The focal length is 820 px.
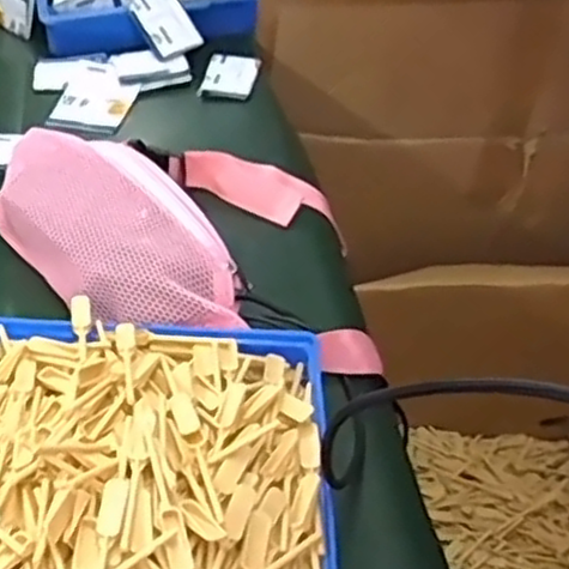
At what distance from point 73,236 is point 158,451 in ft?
0.746

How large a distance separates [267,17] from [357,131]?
0.200 meters

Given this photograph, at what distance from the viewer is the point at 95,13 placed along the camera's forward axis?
930 mm

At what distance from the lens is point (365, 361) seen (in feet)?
1.935

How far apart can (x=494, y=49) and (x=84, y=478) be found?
0.829m

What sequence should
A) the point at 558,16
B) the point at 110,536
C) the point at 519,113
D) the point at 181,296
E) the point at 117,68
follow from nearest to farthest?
the point at 110,536
the point at 181,296
the point at 117,68
the point at 558,16
the point at 519,113

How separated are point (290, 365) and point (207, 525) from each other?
17.7 cm

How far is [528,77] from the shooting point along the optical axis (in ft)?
3.630

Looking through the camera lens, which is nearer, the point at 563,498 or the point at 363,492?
the point at 363,492

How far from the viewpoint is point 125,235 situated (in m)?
0.613

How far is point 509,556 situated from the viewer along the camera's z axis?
943 millimetres

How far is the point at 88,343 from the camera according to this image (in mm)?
534

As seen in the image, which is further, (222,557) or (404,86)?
(404,86)

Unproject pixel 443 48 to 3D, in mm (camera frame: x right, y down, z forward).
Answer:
(184, -277, 1068)

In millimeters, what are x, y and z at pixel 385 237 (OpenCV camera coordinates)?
(133, -61, 1179)

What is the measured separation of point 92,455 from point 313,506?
0.415 ft

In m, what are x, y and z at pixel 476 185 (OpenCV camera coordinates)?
(0.237, -0.122, 1.119)

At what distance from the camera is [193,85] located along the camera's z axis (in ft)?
2.942

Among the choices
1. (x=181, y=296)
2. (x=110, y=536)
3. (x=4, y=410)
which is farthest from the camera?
(x=181, y=296)

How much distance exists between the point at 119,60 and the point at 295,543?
61.6 cm

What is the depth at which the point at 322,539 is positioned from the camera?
1.460 feet

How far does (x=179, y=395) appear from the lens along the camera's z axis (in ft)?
1.604

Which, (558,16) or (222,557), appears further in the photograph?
(558,16)
